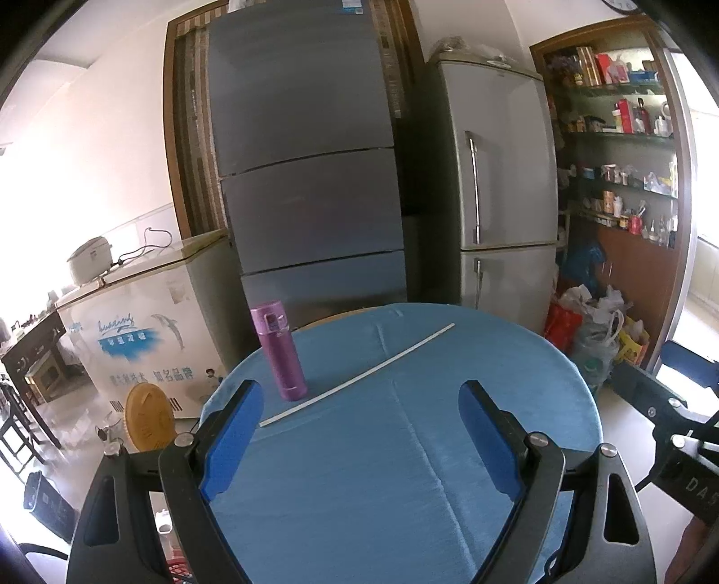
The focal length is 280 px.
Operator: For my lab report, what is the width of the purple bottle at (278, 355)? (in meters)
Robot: I'd estimate 0.060 m.
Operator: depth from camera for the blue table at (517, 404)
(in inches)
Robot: That's 18.5 in.
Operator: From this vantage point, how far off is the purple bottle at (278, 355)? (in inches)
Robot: 20.2 in or so.
